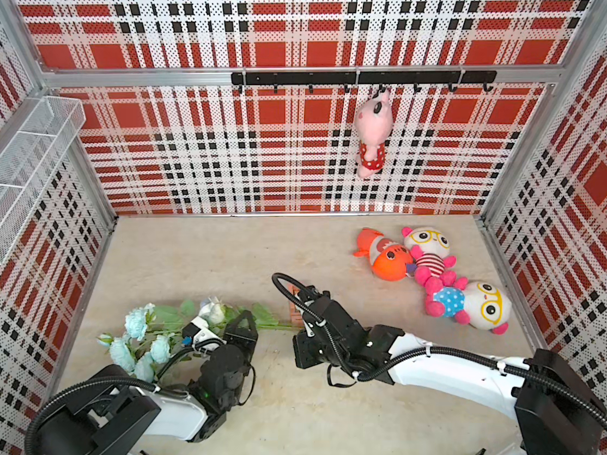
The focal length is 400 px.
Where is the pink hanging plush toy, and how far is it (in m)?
(374, 116), 0.916 m
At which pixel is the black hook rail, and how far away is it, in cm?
(453, 78), 90.0 cm
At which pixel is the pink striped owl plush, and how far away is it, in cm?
(430, 249), 106.4 cm
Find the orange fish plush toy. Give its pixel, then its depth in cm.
(389, 261), 101.3 cm
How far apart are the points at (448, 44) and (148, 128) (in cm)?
74.7
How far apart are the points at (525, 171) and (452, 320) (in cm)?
47.9
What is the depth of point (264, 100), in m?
0.984
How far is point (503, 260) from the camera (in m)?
1.187
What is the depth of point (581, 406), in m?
0.413
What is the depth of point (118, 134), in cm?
105.6
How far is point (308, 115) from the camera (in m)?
1.029
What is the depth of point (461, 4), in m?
0.818
